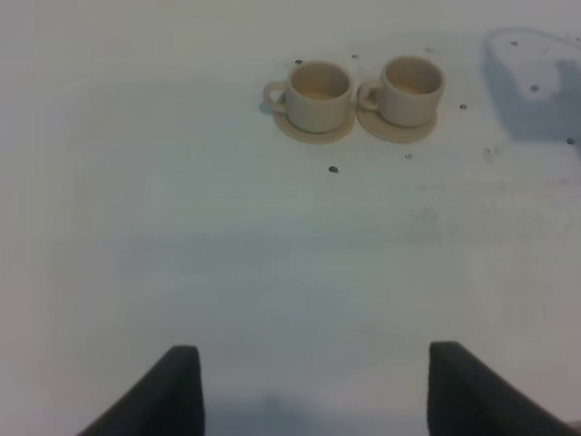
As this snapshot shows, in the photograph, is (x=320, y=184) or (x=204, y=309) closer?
(x=204, y=309)

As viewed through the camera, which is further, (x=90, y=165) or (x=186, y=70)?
(x=186, y=70)

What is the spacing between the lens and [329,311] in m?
0.39

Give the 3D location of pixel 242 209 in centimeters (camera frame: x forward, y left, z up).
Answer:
(42.9, 3.6, 0.4)

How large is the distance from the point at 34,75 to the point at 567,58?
0.51m

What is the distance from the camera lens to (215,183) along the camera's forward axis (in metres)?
0.44

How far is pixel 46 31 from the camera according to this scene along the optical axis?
1.734 ft

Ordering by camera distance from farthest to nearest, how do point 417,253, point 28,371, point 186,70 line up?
point 186,70 > point 417,253 > point 28,371

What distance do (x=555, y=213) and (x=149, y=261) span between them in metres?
0.32

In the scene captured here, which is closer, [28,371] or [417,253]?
[28,371]

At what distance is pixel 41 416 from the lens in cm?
33.6

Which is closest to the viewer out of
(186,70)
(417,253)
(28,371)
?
(28,371)

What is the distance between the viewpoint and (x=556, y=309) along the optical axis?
39.6 centimetres

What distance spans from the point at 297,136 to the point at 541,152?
0.21 meters

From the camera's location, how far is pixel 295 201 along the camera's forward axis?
1.431ft

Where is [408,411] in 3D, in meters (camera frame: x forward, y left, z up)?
(0.349, -0.075, -0.123)

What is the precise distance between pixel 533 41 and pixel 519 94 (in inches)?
3.30

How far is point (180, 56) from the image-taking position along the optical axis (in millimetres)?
520

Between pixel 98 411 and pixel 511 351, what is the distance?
270 mm

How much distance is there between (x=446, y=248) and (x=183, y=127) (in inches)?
9.34

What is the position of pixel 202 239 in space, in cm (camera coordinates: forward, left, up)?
(41.2, 6.5, -1.8)

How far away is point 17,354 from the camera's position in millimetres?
357

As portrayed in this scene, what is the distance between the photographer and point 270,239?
415mm
